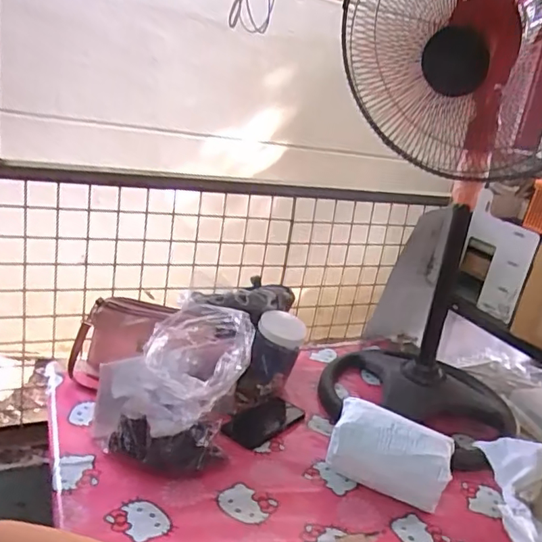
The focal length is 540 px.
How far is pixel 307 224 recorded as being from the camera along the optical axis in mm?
1237

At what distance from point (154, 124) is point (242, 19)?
0.659 metres

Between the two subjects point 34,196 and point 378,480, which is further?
point 34,196

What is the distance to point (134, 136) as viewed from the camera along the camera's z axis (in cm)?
240.1

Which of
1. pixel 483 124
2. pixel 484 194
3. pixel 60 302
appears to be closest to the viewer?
pixel 483 124

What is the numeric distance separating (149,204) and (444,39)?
601 millimetres

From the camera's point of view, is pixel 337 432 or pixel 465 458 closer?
pixel 337 432

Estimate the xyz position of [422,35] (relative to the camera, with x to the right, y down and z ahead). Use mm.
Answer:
(332, -516, 1186)

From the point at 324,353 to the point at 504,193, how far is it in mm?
586

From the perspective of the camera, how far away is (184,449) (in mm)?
815

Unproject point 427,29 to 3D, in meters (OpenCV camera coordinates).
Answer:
(0.328, -0.507, 1.136)

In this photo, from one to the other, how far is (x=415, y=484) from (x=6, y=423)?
2.623 ft

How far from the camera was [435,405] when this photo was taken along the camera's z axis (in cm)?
110.1

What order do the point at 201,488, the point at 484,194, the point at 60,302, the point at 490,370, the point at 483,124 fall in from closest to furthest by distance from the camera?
1. the point at 201,488
2. the point at 483,124
3. the point at 60,302
4. the point at 484,194
5. the point at 490,370

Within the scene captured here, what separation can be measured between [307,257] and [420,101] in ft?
1.606

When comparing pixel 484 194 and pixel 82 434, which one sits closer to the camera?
pixel 82 434

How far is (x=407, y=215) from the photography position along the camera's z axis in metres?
1.356

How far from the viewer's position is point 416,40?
1.217 meters

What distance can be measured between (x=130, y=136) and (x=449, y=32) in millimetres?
1874

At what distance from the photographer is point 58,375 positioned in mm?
1031

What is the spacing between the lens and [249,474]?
0.865 meters

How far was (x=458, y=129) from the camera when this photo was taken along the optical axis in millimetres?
919

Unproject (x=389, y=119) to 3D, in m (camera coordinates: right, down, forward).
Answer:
(0.212, -0.270, 0.967)
